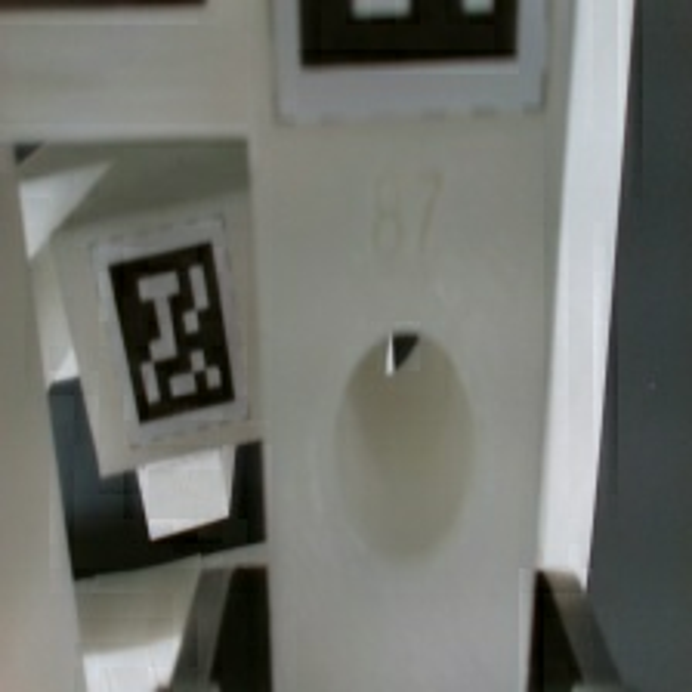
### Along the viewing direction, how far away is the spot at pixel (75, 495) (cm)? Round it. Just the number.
22

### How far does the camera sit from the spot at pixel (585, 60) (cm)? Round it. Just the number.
15

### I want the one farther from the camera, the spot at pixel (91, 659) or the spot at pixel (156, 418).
spot at pixel (91, 659)

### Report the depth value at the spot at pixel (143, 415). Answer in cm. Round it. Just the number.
10

